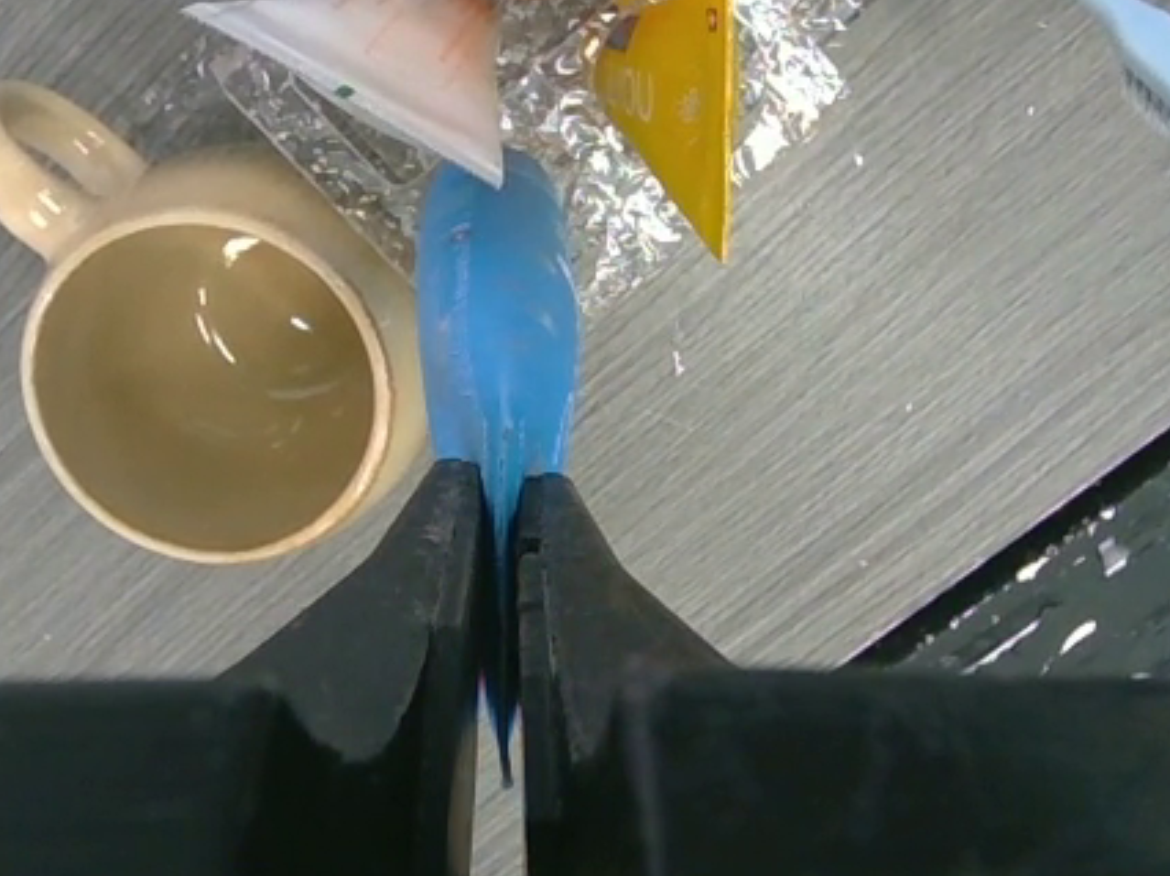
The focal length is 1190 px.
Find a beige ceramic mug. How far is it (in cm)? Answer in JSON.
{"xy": [218, 347], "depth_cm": 34.7}
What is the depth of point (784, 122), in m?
0.255
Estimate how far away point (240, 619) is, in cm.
38.8
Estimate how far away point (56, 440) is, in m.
0.275
